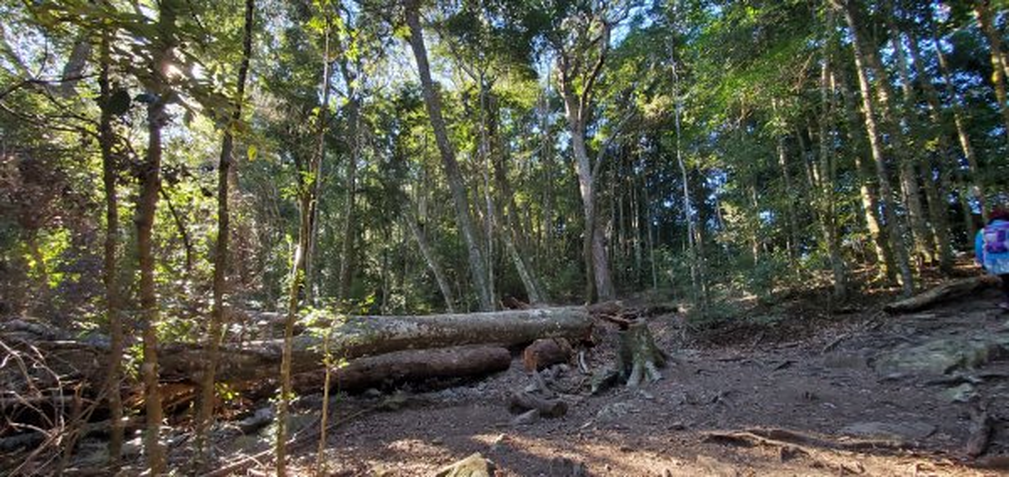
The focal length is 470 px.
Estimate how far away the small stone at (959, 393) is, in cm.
475.0
